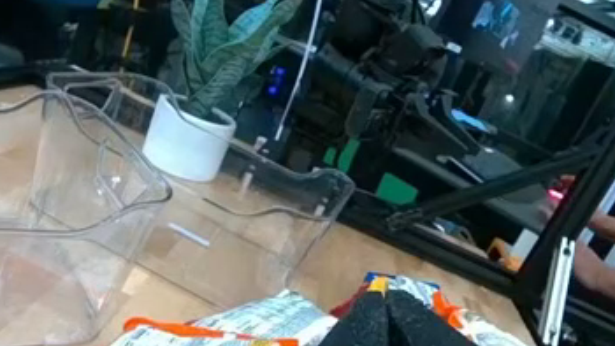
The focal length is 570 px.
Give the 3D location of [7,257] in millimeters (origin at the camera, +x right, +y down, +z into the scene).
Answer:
(-203, 58, 388)

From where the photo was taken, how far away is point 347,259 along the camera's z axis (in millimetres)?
662

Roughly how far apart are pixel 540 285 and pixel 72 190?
611mm

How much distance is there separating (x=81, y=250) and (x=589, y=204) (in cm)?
64.0

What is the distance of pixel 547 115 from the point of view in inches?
144.11

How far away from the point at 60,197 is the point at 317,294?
9.66 inches

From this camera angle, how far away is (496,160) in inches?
50.73

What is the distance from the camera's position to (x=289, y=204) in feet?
2.411

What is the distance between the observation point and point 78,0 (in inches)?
77.55

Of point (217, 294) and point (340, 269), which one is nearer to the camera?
point (217, 294)

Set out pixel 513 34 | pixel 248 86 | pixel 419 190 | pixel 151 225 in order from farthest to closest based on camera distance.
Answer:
pixel 513 34
pixel 419 190
pixel 248 86
pixel 151 225

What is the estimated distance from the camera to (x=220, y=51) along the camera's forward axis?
65.0cm

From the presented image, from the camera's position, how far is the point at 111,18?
2.220 meters

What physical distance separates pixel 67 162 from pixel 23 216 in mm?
56

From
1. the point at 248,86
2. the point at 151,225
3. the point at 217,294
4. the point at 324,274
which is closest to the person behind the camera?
the point at 151,225

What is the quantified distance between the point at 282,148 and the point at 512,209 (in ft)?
1.653

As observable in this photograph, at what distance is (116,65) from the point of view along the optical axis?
2497 millimetres

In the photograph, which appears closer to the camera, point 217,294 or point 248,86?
point 217,294

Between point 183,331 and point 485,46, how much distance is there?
1.067 meters

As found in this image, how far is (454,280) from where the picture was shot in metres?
0.758

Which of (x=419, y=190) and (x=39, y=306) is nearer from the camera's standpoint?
(x=39, y=306)

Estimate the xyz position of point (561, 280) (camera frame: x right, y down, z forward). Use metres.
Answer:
(0.333, 0.140, 0.725)

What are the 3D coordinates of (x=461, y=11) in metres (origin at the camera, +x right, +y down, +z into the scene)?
(0.282, -0.295, 1.052)
